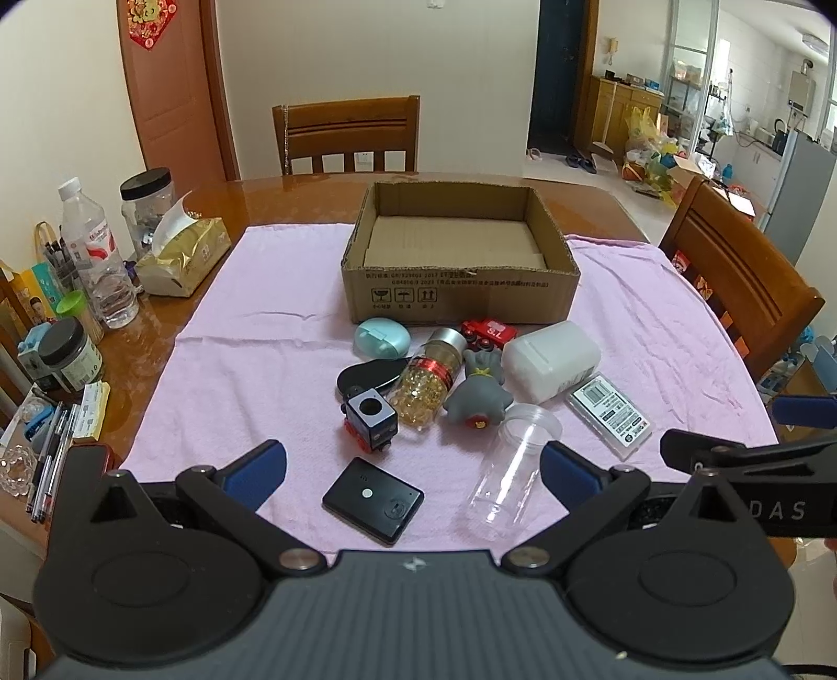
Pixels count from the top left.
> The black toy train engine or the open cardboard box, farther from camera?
My answer is the open cardboard box.
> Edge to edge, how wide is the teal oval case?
About 6.0 cm, judging by the image.
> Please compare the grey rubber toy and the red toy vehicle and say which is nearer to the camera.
The grey rubber toy is closest.
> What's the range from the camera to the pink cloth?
The depth is 43.7 cm.
